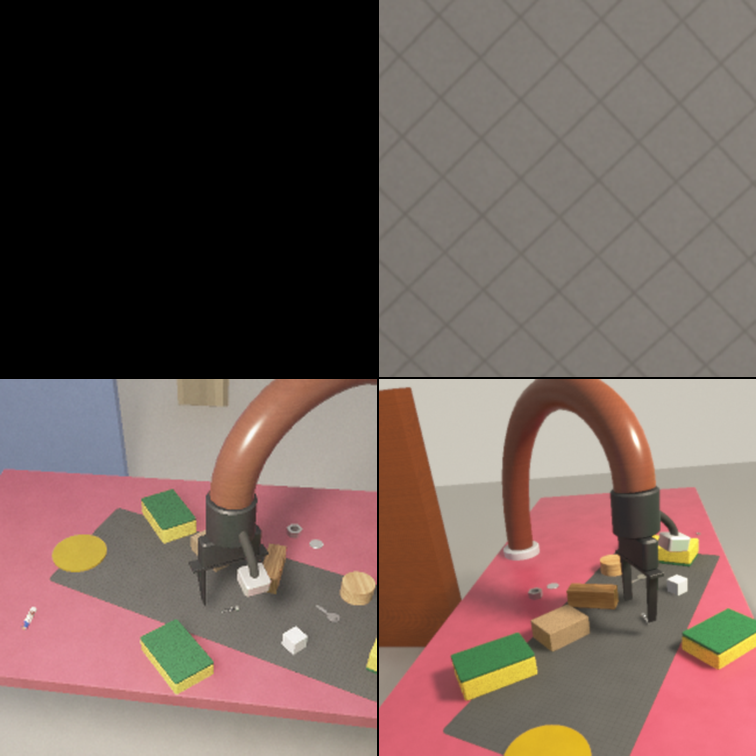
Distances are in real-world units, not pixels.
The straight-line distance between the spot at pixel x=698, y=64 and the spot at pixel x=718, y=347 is 44 mm.
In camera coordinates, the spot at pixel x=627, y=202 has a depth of 117 mm.
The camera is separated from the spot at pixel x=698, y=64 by 114 mm.
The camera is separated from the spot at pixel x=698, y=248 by 118 mm.
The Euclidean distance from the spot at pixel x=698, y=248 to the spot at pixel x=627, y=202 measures 13 mm.
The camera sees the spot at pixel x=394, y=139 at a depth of 118 mm.
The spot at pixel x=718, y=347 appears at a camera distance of 120 mm.
